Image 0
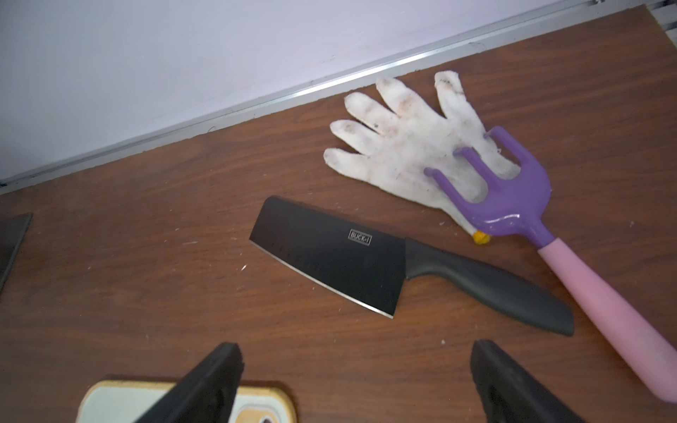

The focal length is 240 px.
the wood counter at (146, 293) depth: 0.292 m
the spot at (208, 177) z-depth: 0.334 m
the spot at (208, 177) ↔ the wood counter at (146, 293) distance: 0.154 m
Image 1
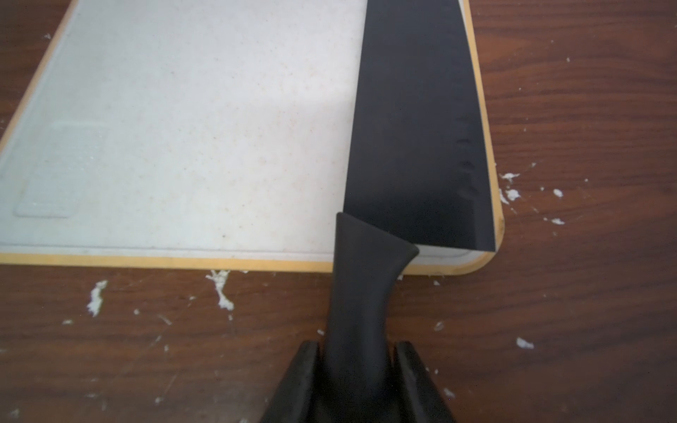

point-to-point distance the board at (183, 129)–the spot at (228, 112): 0.026 m
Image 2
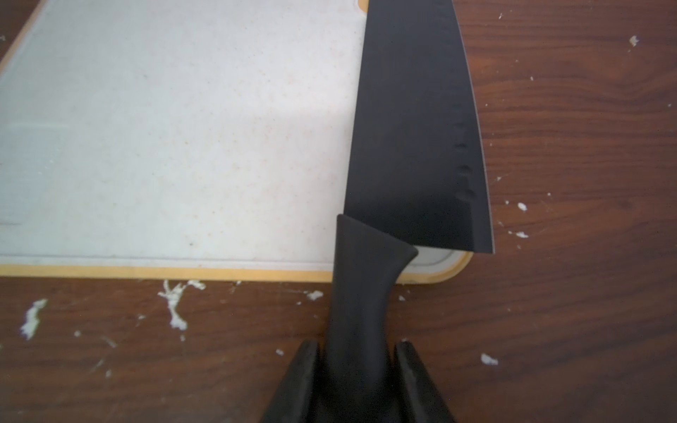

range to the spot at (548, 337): 0.110 m
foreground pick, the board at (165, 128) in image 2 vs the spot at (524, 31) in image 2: the board at (165, 128) in image 2
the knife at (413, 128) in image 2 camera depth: 0.124 m
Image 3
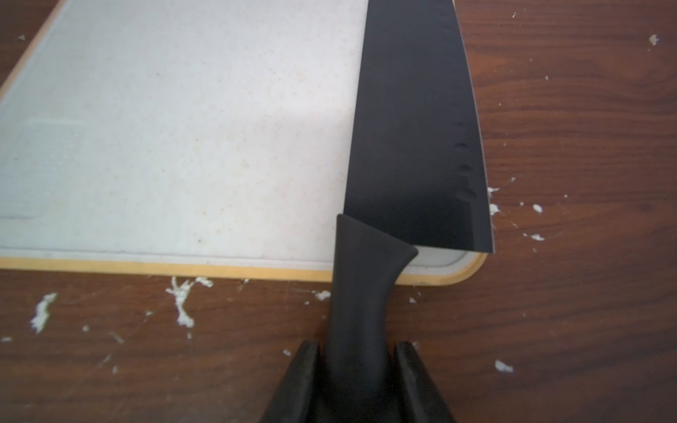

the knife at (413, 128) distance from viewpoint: 0.126 m
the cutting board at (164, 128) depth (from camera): 0.131 m
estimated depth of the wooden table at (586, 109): 0.150 m
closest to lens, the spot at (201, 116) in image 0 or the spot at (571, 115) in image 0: the spot at (571, 115) in image 0
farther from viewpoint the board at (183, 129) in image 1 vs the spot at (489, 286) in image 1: the board at (183, 129) in image 1
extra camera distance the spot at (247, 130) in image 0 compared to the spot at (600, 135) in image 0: 0.128 m
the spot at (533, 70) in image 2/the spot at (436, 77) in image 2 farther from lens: the spot at (533, 70) in image 2
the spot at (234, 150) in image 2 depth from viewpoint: 0.130 m
